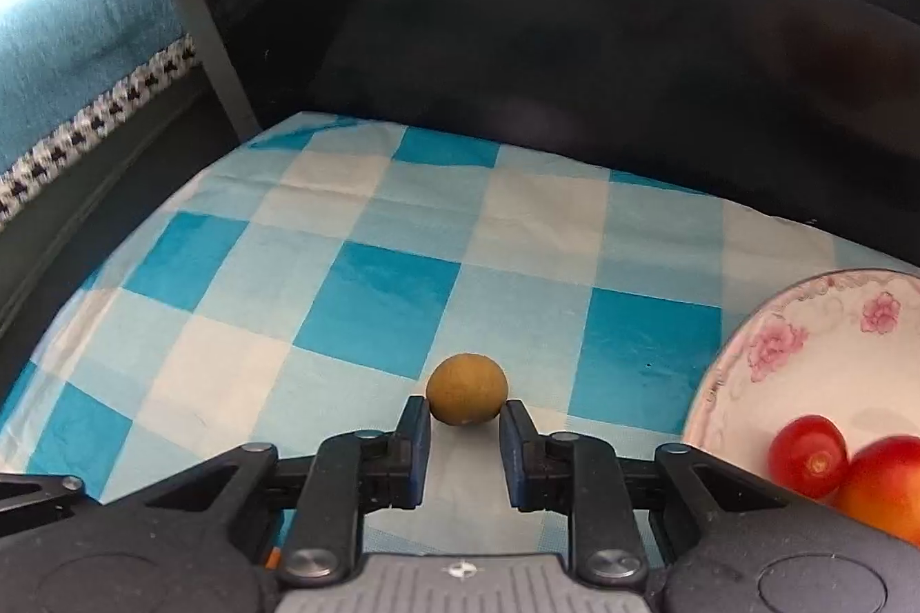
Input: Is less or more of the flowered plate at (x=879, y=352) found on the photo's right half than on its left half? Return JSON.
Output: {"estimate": "more"}
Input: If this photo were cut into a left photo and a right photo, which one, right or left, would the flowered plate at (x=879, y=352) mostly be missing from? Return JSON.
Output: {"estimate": "left"}
